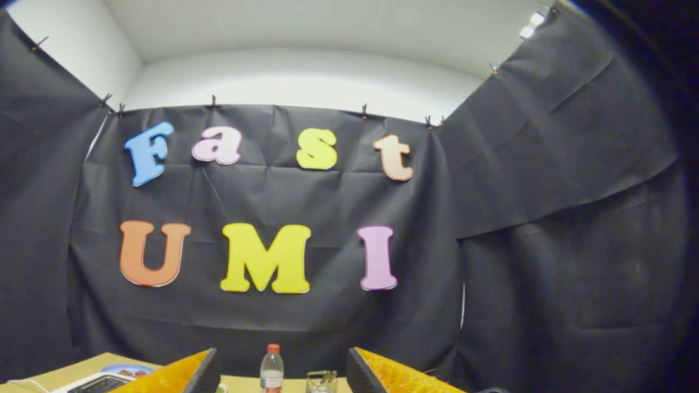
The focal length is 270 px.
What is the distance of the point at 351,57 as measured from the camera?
79.96 inches

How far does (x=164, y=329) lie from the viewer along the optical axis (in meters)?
0.705

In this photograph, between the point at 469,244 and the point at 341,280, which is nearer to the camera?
the point at 341,280

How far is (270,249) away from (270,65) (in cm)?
168.0

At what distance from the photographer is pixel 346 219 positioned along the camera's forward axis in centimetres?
114.0

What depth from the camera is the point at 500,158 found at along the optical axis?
40.68 inches

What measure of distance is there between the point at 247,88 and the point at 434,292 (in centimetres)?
183.2

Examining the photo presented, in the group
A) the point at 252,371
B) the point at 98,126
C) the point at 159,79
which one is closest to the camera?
the point at 252,371

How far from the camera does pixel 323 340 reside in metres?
0.900

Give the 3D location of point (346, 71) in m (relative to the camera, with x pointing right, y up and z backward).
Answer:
(0.030, 1.149, -1.926)

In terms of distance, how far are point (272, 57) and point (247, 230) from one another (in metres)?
1.725

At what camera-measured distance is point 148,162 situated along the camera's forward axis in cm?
97.6

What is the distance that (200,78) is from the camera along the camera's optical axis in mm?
1649

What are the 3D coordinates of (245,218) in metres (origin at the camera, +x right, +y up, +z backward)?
(-0.417, -0.095, -1.022)

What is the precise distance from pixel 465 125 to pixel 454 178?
1.067 feet

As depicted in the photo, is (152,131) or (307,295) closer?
(307,295)

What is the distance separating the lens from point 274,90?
169.5 cm
